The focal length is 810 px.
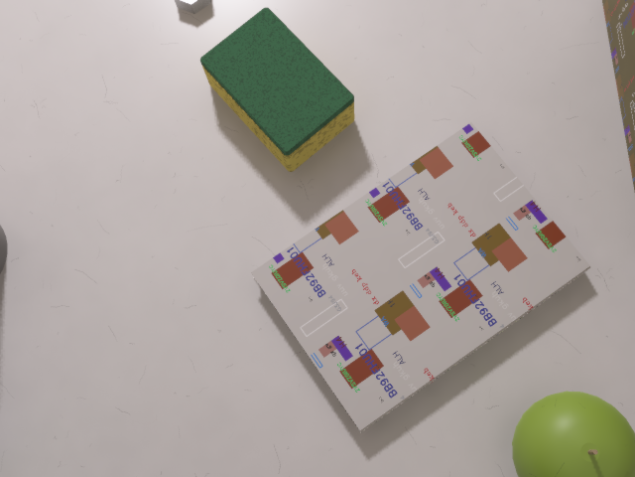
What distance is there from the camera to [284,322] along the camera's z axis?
53.0 centimetres

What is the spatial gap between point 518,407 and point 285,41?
0.927 feet

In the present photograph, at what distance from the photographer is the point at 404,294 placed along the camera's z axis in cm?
51.6

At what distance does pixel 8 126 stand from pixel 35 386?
0.618 ft

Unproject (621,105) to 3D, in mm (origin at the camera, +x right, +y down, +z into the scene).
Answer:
(207, -90, 555)

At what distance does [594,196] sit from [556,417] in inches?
6.52

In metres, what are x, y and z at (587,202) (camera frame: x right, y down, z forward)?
(0.180, -0.024, 0.542)

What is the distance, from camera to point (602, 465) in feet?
1.433

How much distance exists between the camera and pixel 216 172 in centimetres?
56.0

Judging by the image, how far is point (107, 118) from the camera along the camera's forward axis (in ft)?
1.887

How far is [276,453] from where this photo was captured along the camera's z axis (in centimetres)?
50.8

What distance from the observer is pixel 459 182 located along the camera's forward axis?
53.4 centimetres

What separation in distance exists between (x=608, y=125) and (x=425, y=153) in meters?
0.126

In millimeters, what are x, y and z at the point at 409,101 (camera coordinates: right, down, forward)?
(64, -96, 567)

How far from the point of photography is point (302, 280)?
20.54 inches

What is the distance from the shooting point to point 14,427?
520 millimetres
